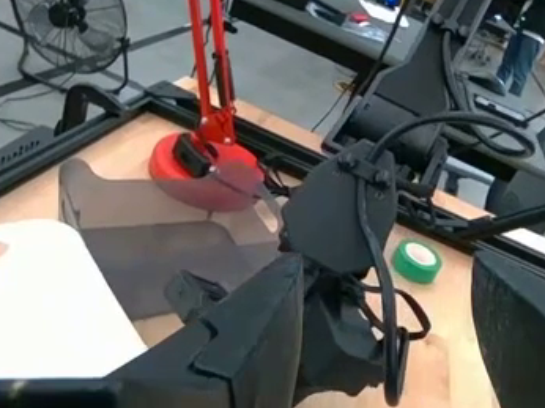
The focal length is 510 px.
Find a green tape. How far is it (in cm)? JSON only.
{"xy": [415, 259], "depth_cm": 64.8}
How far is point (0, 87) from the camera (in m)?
2.303
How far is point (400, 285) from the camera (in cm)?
63.0
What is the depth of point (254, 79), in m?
3.180
